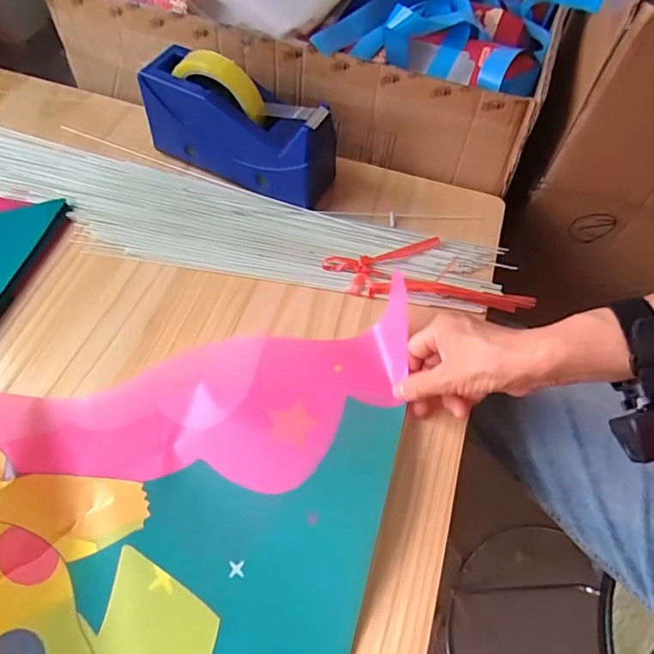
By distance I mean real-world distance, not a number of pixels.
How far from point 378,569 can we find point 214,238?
34.6 cm

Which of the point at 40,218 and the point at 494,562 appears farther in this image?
the point at 494,562

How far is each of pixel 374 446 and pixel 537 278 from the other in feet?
1.273

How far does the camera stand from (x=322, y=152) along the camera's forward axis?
0.503 metres

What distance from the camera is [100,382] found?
44.5 cm

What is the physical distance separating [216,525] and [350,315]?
0.729ft

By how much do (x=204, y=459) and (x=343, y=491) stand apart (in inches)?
4.50

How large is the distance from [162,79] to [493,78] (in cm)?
33.9

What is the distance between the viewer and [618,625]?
0.431 meters

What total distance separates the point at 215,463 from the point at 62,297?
0.230 metres

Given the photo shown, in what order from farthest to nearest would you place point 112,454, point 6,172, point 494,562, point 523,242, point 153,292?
point 494,562 → point 523,242 → point 6,172 → point 153,292 → point 112,454

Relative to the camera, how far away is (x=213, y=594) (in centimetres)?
35.1

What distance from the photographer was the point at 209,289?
49.1 centimetres

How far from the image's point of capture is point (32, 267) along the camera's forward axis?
1.586 feet

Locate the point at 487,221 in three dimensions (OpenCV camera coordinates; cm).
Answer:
(18.0, -11.8, 55.2)

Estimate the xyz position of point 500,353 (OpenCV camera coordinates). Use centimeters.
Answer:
(12.2, 1.8, 34.8)

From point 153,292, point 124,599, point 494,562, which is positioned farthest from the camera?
point 494,562

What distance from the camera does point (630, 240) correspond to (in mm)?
597

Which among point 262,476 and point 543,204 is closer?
point 262,476

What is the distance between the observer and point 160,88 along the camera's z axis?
1.644 ft

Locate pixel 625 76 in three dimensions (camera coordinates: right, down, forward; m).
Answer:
(0.272, -0.228, 0.450)

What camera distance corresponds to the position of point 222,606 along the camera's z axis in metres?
0.348
